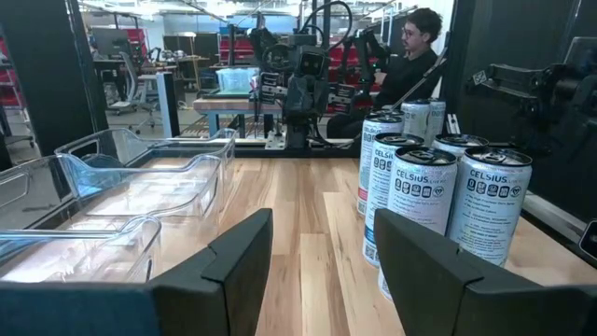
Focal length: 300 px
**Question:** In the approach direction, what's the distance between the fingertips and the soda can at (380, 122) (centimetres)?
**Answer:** Approximately 32.8 centimetres.

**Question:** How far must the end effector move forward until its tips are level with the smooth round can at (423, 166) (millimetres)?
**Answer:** It's 143 millimetres.

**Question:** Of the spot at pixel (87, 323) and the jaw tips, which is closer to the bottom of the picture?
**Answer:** The spot at pixel (87, 323) is nearer the bottom of the picture than the jaw tips.

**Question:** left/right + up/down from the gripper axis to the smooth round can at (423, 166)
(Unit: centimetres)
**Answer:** It's 9.3 centimetres right and 2.8 centimetres down in the gripper's frame.

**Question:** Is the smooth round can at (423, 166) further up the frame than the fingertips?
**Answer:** Yes.

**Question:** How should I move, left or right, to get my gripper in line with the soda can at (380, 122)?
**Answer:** Right, judging by the image.

